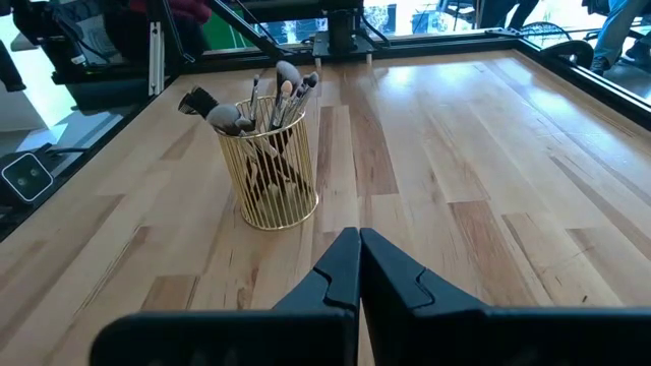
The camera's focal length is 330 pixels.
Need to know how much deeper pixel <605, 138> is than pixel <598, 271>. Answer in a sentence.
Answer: Relative to the camera, pixel <605, 138> is deeper than pixel <598, 271> by 146 mm.
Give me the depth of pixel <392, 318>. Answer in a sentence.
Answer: The camera is separated from pixel <392, 318> by 69 mm.
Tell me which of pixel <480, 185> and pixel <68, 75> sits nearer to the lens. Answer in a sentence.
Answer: Of pixel <480, 185> and pixel <68, 75>, the one in front from the camera's view is pixel <480, 185>.
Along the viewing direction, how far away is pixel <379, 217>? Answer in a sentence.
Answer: The z-distance from the camera to pixel <379, 217> is 318 mm.
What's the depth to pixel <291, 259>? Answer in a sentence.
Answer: From where the picture was taken, pixel <291, 259> is about 284 mm away.
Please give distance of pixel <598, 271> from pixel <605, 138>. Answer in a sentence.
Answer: The direct distance between pixel <598, 271> and pixel <605, 138> works out to 229 mm.
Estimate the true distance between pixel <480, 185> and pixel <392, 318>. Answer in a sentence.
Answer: The estimated distance from pixel <392, 318> to pixel <480, 185> is 309 mm.
